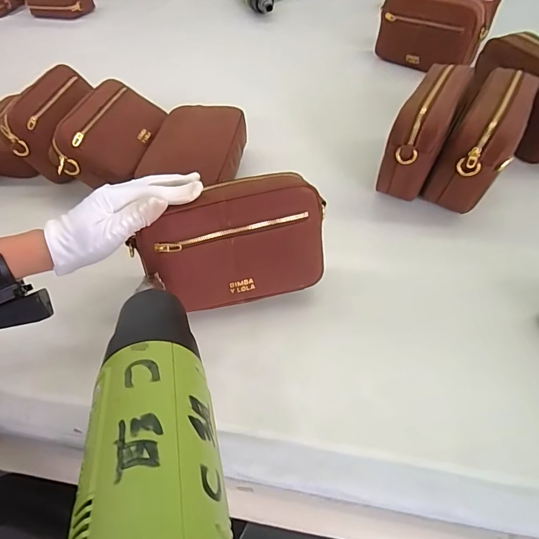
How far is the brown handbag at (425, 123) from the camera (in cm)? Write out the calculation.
Endpoints: (451, 64), (392, 196)
Actual size ~ 19.8 cm
Apparent size = sqrt((451 - 392)**2 + (196 - 64)**2) = 145 px
Focal length ~ 390 px
Depth = focal length * actual size / apparent size = 390 * 19.8 / 145 = 53.3 cm
